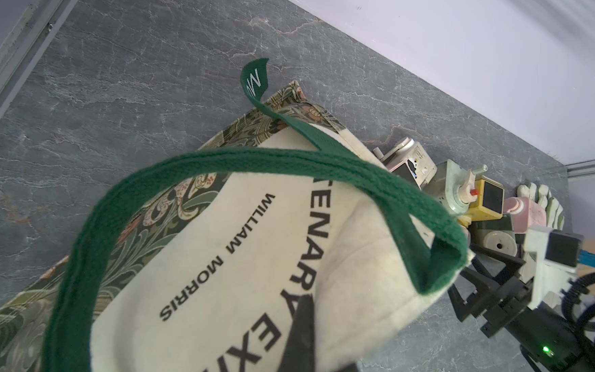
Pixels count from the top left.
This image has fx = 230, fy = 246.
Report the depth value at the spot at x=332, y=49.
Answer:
around 16.0 inches
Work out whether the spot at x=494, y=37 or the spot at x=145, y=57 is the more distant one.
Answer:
the spot at x=494, y=37
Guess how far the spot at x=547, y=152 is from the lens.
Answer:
around 23.6 inches
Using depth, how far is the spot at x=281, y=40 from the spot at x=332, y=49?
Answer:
around 3.8 inches
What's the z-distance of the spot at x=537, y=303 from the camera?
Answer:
around 9.6 inches
